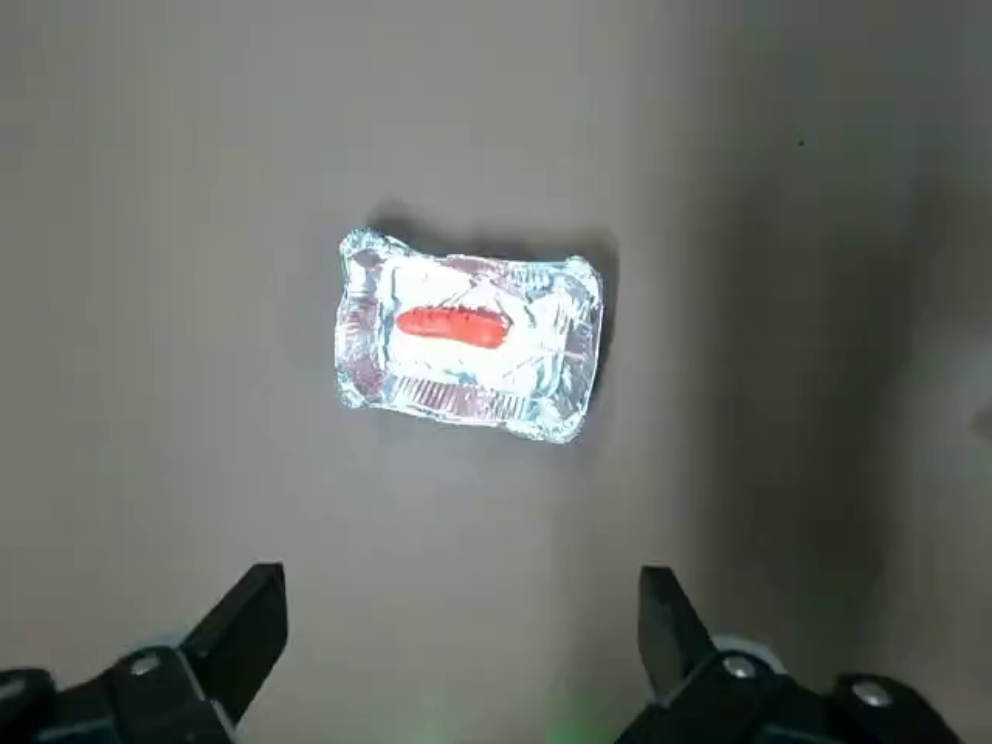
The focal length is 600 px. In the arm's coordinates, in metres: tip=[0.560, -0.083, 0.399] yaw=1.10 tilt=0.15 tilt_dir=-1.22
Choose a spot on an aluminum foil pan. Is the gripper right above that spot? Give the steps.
Aluminum foil pan: at (453, 340)
Spot straight below the gripper: (540, 337)
Error right in the image ≈ -0.078 m
Error up in the image ≈ -0.004 m
Image right, in the arm's axes = (cos(yaw), sin(yaw)) = (cos(1.10), sin(1.10)) = (0.454, 0.891)
Image up, in the arm's axes = (-sin(yaw), cos(yaw)) = (-0.891, 0.454)
Move = error right · image right + error up · image up = -0.078 · (0.454, 0.891) + (-0.004) · (-0.891, 0.454) = (-0.032, -0.071) m
Target = tip + move = (0.560, -0.083) + (-0.032, -0.071) = (0.528, -0.154) m
Length of the move = √((-0.032)² + (-0.071)²) = 0.078 m
Lined up (within 0.02 m)? 0.078 ≥ 0.02, so no
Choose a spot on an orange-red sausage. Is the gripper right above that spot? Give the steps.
Orange-red sausage: at (484, 329)
Spot straight below the gripper: (540, 337)
Error right in the image ≈ -0.049 m
Error up in the image ≈ 0.006 m
Image right, in the arm's axes = (cos(yaw), sin(yaw)) = (cos(1.10), sin(1.10)) = (0.454, 0.891)
Image up, in the arm's axes = (-sin(yaw), cos(yaw)) = (-0.891, 0.454)
Move = error right · image right + error up · image up = -0.049 · (0.454, 0.891) + 0.006 · (-0.891, 0.454) = (-0.028, -0.041) m
Target = tip + move = (0.560, -0.083) + (-0.028, -0.041) = (0.532, -0.124) m
Length of the move = √((-0.028)² + (-0.041)²) = 0.050 m
Lined up (within 0.02 m)? 0.050 ≥ 0.02, so no
